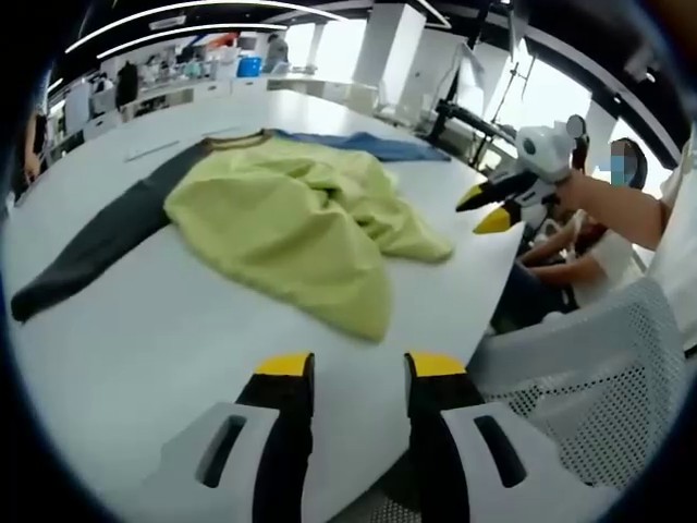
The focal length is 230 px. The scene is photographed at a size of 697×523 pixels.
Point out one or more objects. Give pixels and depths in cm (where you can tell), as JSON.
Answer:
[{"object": "blue sleeve", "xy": [375, 145], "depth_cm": 44.1}, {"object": "white table", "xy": [143, 350]}, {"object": "garment", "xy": [294, 223], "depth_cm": 17.8}]

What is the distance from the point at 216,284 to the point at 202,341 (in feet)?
0.152

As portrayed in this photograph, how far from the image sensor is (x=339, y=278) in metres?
0.174

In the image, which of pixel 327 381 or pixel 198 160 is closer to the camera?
pixel 327 381

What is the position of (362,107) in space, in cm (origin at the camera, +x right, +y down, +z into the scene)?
(6.3, -213.4, 282.2)

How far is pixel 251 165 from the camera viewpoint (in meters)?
0.277

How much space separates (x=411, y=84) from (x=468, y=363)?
4993mm

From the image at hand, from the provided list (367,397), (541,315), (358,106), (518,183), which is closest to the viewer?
(367,397)

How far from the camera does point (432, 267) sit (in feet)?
0.724

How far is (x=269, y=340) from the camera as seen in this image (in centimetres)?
13.5

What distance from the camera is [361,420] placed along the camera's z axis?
0.368 ft

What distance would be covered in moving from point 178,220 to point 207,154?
0.177 meters

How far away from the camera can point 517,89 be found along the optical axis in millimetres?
1058

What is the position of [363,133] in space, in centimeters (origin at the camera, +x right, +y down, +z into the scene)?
(1.2, -27.2, 46.1)

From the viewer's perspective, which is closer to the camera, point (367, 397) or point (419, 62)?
point (367, 397)

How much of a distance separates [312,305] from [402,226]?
134mm

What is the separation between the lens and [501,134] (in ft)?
1.693

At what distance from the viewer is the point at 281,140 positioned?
36.2cm
